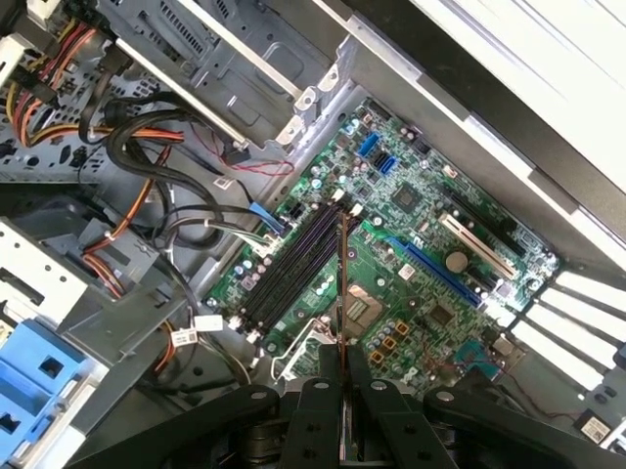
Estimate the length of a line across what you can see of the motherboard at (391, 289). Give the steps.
Actual span ≈ 24.7 cm
Endpoints: (281, 203), (498, 373)
Span in pixels = sqrt((498 - 281)^2 + (373 - 203)^2) = 276 px
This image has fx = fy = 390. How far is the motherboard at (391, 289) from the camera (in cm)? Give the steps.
Distance from the camera = focal length * actual span / span in pixels = 390 * 24.7 / 276 = 34.9 cm
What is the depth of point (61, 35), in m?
0.201
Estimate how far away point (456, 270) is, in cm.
35.6
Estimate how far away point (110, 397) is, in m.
0.265
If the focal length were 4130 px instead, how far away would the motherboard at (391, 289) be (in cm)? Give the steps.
Distance from the camera = focal length * actual span / span in pixels = 4130 * 24.7 / 276 = 369.6 cm
